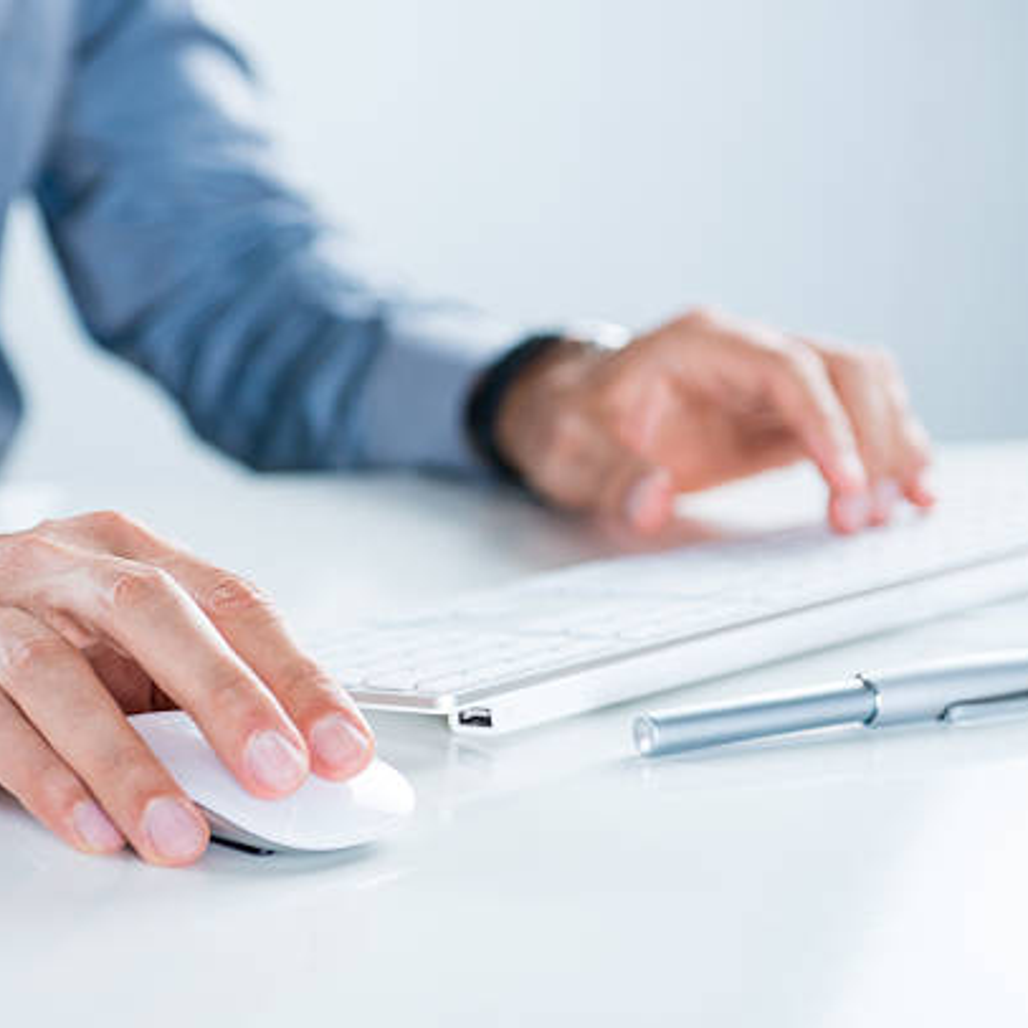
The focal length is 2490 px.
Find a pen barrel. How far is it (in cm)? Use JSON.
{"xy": [755, 717], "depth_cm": 77.5}
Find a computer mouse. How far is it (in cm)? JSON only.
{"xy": [289, 814], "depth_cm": 68.8}
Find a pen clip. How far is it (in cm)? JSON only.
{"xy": [1003, 705], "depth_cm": 81.0}
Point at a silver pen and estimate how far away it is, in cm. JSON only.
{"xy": [867, 702], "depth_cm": 78.9}
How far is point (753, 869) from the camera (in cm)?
68.0
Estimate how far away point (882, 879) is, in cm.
67.0
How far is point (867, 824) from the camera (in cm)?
71.2
